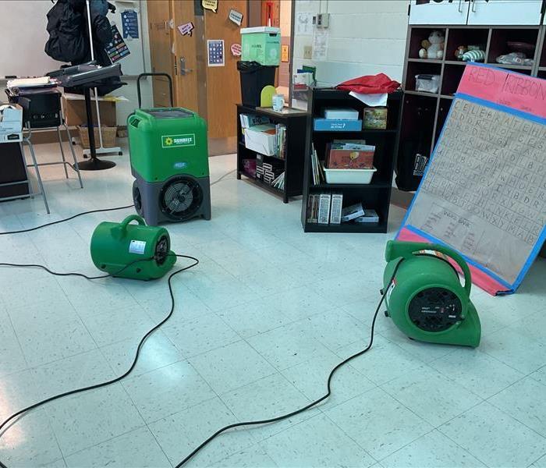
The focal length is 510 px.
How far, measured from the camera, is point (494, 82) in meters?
3.18

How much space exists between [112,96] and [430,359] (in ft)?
16.7

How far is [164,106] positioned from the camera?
22.0 feet

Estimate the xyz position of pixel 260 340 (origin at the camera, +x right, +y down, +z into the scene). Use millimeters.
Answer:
(-62, 514, 2439)

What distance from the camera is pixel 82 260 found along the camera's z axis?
326cm

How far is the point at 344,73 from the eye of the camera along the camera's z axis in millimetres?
4680

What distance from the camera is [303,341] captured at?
2439mm

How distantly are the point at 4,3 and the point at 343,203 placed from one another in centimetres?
457

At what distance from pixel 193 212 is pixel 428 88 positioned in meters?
2.07

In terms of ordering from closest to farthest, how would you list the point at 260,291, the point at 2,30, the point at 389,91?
the point at 260,291, the point at 389,91, the point at 2,30

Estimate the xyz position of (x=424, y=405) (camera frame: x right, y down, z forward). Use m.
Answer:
(0.61, 0.69, 2.03)

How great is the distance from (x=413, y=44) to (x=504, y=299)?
2192mm

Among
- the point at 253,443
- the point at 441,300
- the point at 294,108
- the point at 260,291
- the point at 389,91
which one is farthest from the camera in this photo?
the point at 294,108

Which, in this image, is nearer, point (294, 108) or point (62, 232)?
point (62, 232)

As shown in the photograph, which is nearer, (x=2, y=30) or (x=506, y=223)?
(x=506, y=223)

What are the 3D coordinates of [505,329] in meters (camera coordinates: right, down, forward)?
(1.19, 0.49, 2.59)

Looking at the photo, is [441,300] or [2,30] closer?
[441,300]

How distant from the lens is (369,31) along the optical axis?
4.35 metres

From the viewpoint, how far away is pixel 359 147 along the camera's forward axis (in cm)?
362

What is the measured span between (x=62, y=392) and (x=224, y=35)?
17.4 ft

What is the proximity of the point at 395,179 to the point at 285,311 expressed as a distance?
2223 millimetres

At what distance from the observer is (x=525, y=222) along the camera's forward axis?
2963 millimetres

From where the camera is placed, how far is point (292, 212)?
4262 mm
